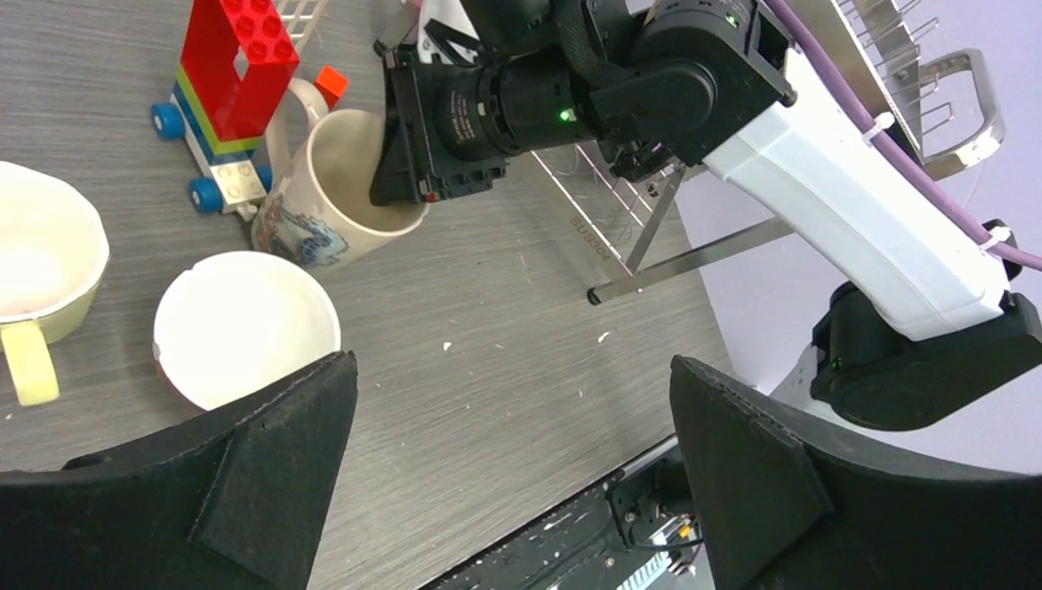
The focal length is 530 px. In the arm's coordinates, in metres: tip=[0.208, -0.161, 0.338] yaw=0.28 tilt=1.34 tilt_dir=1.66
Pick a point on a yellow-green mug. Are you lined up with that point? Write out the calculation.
Yellow-green mug: at (52, 230)
Going straight down, the gripper lands at: (237, 459)
Offset right in the picture ≈ -0.130 m
Offset up in the picture ≈ 0.097 m
Picture right, in the arm's axes = (cos(yaw), sin(yaw)) = (cos(0.28), sin(0.28)) = (0.961, 0.276)
Picture up, in the arm's axes = (-sin(yaw), cos(yaw)) = (-0.276, 0.961)
Move = offset right · picture right + offset up · picture up = -0.130 · (0.961, 0.276) + 0.097 · (-0.276, 0.961) = (-0.152, 0.057) m
New position = tip + move = (0.208, -0.161) + (-0.152, 0.057) = (0.056, -0.104) m
Distance to move = √((-0.152)² + 0.057²) = 0.162 m
Lined up (within 0.02 m)? 0.162 ≥ 0.02, so no
